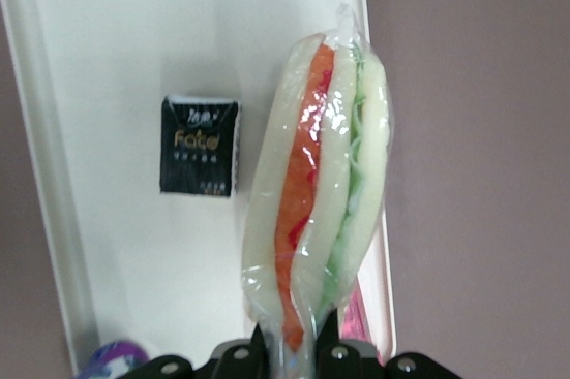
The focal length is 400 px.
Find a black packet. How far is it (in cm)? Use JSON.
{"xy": [200, 146], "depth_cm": 29.0}
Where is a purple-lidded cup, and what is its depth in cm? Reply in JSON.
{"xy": [91, 369], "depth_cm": 30.3}
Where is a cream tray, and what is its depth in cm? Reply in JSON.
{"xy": [117, 27], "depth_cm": 30.4}
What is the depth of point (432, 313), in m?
0.343
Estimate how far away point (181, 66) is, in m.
0.309
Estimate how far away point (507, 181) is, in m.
0.331
